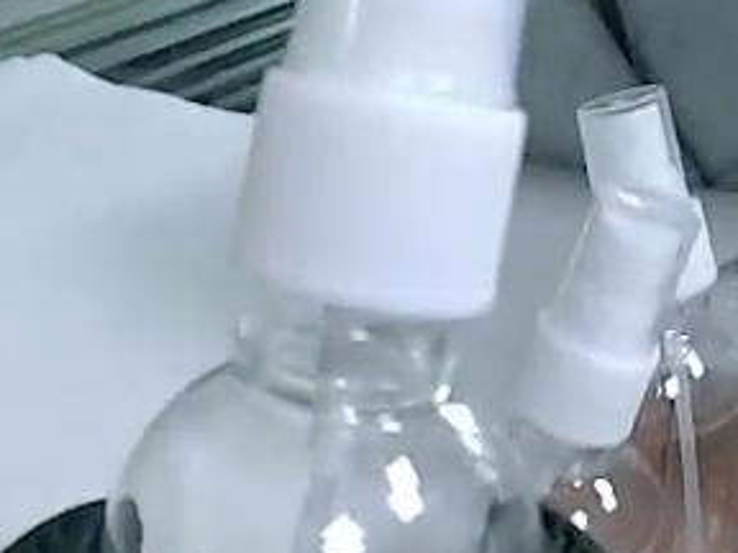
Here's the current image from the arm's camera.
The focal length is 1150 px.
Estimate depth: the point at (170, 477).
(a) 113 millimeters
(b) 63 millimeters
a

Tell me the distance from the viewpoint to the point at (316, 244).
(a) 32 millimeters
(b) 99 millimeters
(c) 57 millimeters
b

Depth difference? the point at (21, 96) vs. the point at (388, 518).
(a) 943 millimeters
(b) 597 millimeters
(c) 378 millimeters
b

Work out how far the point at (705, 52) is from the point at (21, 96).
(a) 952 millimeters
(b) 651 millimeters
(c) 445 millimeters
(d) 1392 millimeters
c

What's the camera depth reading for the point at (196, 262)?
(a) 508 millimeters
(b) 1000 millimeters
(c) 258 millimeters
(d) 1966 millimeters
a

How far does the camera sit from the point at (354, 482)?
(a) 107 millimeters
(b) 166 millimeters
a

